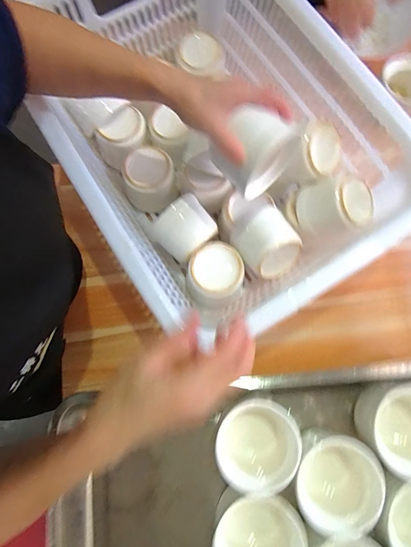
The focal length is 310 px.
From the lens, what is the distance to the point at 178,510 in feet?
1.325

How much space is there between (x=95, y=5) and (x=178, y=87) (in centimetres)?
28.5

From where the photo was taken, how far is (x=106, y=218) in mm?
369

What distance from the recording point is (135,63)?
341 millimetres

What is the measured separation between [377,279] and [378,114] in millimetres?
273

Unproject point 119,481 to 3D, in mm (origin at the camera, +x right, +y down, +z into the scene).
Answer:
(-111, 270, 407)

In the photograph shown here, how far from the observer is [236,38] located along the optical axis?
22.08 inches

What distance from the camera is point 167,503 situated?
1.327 ft

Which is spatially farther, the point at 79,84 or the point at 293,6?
the point at 293,6

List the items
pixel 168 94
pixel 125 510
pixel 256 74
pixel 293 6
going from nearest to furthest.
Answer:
pixel 168 94, pixel 125 510, pixel 293 6, pixel 256 74

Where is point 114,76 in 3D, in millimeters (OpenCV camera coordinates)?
(-100, -217, 346)

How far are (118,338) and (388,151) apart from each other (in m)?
0.498

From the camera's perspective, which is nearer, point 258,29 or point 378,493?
point 378,493

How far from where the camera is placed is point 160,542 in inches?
15.65

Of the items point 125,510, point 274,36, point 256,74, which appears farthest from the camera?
point 256,74

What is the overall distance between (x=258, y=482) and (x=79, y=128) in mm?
590

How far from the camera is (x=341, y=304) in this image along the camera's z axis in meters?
0.546

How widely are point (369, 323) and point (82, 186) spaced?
48.7cm

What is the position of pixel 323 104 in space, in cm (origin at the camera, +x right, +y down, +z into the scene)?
(18.1, -26.0, 48.1)

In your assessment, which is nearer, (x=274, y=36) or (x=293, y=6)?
(x=293, y=6)

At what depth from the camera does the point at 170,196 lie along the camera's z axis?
0.570 meters

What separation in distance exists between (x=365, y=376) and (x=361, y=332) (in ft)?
0.424

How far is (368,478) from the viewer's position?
385mm
